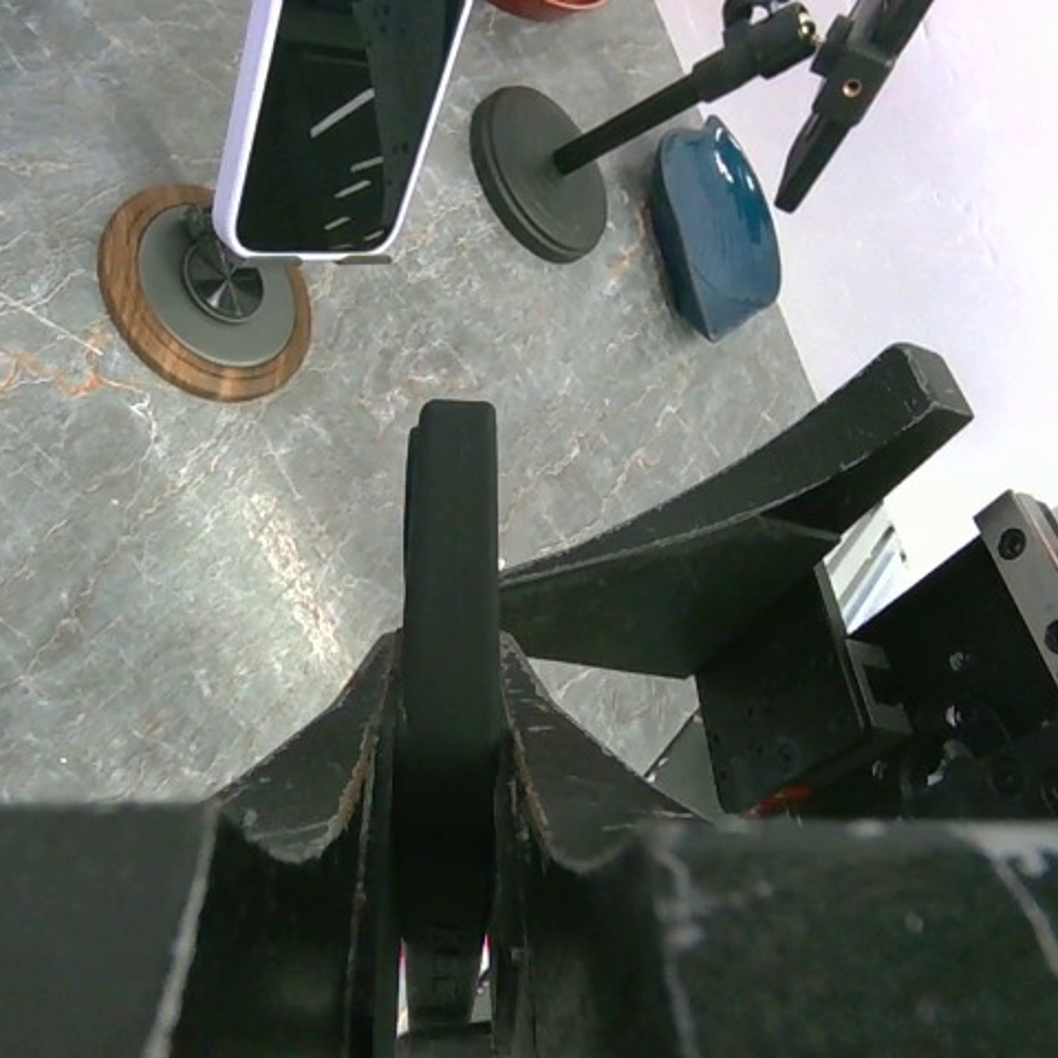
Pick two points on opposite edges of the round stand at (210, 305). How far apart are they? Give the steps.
Actual size: about 9.1 cm
Edges: (110, 218), (289, 375)
Apparent size = sqrt((289 - 110)^2 + (375 - 218)^2) = 238 px
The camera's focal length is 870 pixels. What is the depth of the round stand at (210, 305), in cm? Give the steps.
Distance = focal length * actual size / apparent size = 870 * 9.1 / 238 = 33.3 cm
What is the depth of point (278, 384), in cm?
36.8
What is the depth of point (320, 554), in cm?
37.1
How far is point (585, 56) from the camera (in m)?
0.624
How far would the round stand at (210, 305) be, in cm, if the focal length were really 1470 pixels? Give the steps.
Distance = focal length * actual size / apparent size = 1470 * 9.1 / 238 = 56.2 cm
